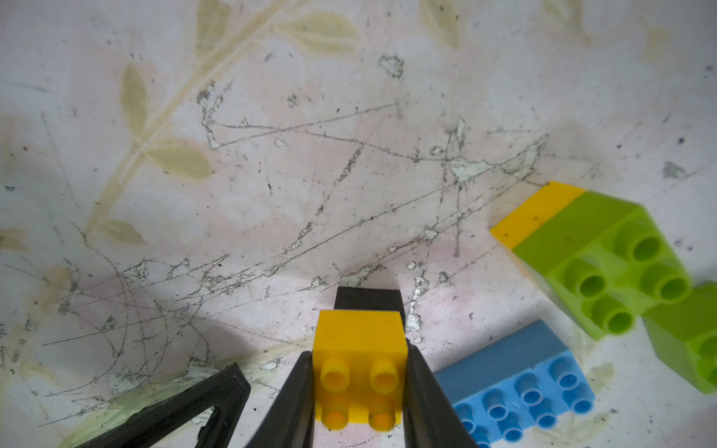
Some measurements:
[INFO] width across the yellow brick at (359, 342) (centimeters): 3.0
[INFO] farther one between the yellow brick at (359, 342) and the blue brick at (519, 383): blue brick
